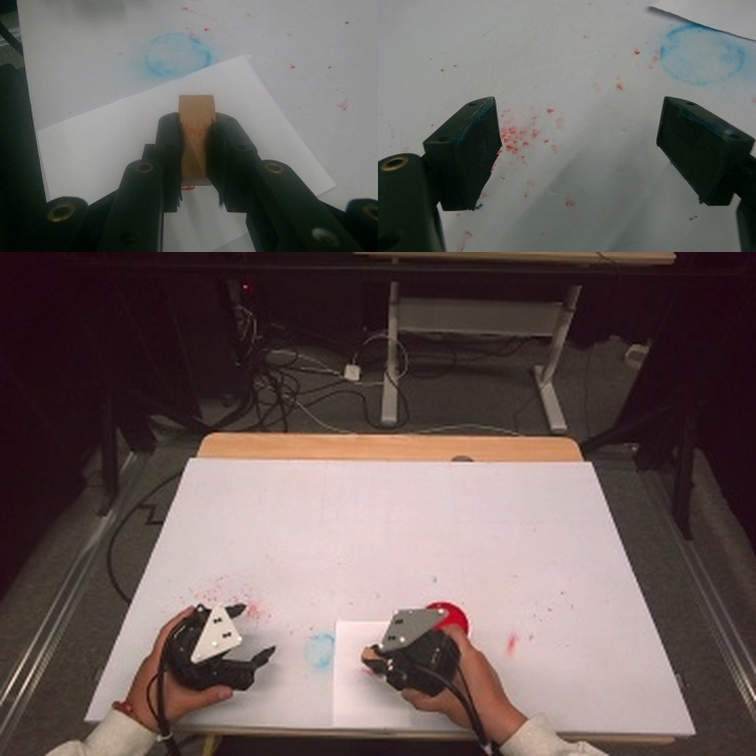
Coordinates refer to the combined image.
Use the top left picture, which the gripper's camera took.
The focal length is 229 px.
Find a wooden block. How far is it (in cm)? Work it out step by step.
Position in the image: (195, 137)
Edge pixels: (197, 95), (197, 185)
Span in the image = 185 - 95 = 90 px
Physical span ≈ 4.3 cm
Depth = focal length · physical span / span in the image = 229 · 4.3 / 90 = 10.9 cm
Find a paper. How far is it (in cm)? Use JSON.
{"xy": [113, 136], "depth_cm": 13.9}
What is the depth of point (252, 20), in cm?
18.8
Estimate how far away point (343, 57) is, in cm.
17.4
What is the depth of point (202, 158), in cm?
9.6
